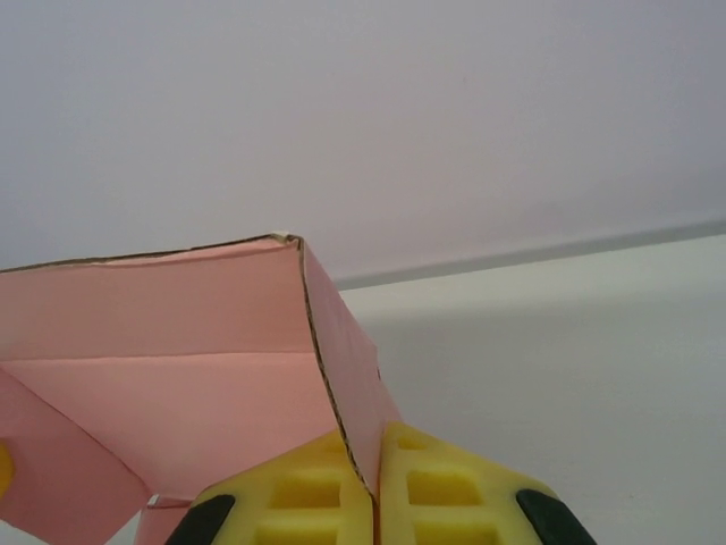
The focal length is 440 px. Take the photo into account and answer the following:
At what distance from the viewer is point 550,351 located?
0.994 ft

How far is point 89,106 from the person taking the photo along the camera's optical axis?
1.311ft

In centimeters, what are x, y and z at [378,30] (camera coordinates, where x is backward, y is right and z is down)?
(-31.9, 0.9, -17.5)

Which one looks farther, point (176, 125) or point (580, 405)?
point (176, 125)

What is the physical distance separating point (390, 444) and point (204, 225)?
1.400ft

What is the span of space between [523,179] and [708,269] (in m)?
0.146

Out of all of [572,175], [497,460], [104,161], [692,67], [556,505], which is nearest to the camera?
[556,505]

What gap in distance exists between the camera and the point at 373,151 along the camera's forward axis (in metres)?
0.376

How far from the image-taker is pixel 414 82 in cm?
33.4

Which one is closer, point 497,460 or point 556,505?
point 556,505

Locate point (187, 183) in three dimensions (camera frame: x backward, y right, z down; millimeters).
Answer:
(-435, -175, -88)

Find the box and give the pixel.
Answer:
(171, 375)

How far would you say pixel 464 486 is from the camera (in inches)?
2.80

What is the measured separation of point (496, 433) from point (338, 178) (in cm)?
24.7

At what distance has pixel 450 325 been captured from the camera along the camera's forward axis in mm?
355

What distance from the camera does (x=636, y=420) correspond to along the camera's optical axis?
0.246 meters

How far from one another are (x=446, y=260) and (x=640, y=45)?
222mm

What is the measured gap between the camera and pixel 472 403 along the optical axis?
290mm
